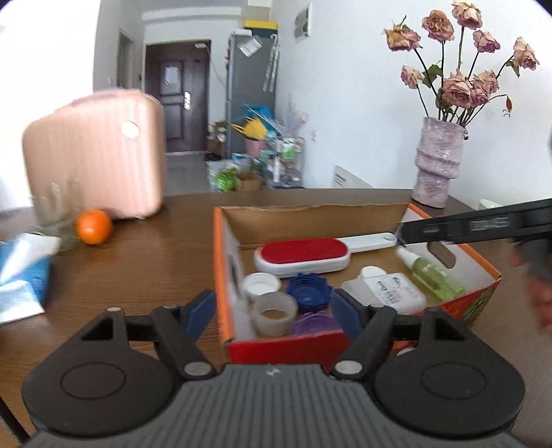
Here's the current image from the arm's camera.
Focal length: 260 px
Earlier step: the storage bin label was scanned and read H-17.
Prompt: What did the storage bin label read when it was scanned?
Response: The storage bin label read H-17.

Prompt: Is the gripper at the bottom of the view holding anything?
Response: No, the black gripper doesn't appear to be holding anything.

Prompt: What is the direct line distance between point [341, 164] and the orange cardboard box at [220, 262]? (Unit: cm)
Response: 143.0

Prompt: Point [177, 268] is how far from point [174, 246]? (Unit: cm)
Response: 5.7

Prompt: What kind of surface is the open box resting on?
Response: It is resting on a brown wooden table.

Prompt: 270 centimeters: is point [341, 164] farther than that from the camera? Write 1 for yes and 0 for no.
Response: 0

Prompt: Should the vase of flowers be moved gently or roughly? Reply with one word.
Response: Gently

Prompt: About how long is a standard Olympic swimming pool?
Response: An Olympic swimming pool is 50 metres long.

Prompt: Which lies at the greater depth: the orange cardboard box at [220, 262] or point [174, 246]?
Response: point [174, 246]

